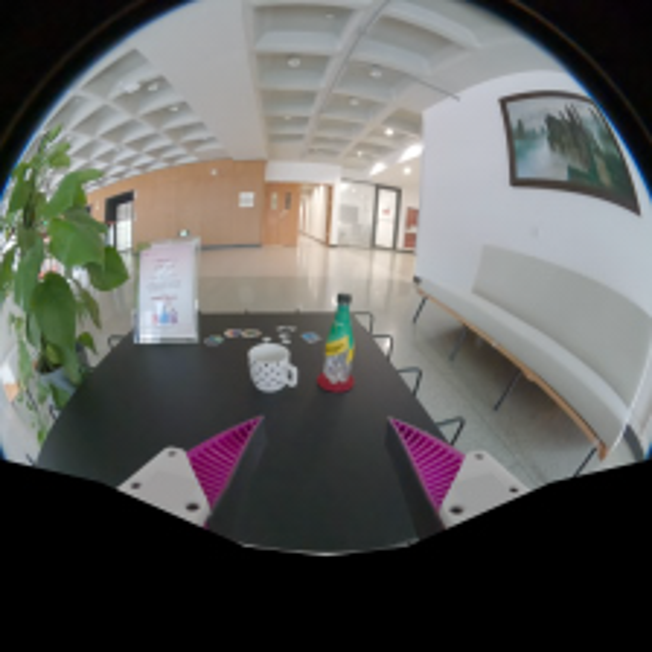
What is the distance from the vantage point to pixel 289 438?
424mm

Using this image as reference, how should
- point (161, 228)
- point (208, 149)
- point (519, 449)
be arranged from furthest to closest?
point (161, 228) > point (208, 149) > point (519, 449)

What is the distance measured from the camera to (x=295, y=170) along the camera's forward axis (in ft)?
21.642

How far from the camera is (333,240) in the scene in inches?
289.82

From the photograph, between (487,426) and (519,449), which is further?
(487,426)

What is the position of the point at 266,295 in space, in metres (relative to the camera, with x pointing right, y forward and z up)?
(-0.657, 2.726, 0.327)

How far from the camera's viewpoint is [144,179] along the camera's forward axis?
17.954 feet

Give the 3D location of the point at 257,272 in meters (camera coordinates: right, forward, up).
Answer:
(-1.079, 3.839, 0.833)

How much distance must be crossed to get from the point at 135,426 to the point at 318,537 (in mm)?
398

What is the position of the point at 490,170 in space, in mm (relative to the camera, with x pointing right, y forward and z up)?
(1692, 1816, 1599)

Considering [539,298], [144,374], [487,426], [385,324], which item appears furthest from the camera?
[385,324]

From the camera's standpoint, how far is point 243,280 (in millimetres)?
3283

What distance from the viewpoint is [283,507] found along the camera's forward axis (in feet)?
0.938

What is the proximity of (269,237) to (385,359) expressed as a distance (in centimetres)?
730.4

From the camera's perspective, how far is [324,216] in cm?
716.7

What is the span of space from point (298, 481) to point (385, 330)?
1705mm

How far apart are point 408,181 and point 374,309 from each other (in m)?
6.428

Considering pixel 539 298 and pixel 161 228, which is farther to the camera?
pixel 161 228

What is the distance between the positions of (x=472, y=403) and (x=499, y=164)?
2285 millimetres

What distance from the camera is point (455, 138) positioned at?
7.261 ft

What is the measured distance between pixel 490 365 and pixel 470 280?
4.488 feet

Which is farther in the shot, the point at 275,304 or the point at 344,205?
the point at 344,205

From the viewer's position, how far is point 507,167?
154.4 centimetres
